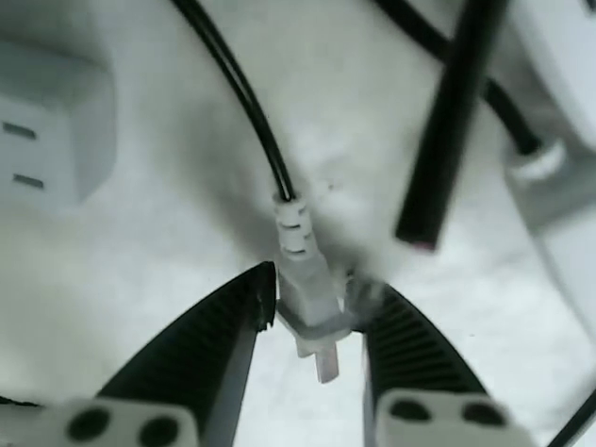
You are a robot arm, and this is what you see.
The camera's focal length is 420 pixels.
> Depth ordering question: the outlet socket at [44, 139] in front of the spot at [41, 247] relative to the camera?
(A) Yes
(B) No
(A) Yes
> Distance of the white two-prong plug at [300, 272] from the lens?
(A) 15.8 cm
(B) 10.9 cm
(B) 10.9 cm
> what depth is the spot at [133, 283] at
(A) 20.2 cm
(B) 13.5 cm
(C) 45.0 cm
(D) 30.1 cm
(B) 13.5 cm
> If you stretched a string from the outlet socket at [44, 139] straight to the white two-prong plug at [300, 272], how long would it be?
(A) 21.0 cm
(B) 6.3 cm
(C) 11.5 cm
(B) 6.3 cm
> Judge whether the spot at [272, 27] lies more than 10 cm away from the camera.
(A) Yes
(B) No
(B) No
